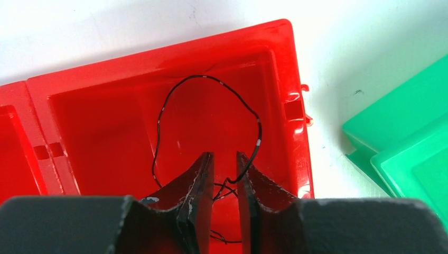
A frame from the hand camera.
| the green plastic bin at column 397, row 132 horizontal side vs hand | right |
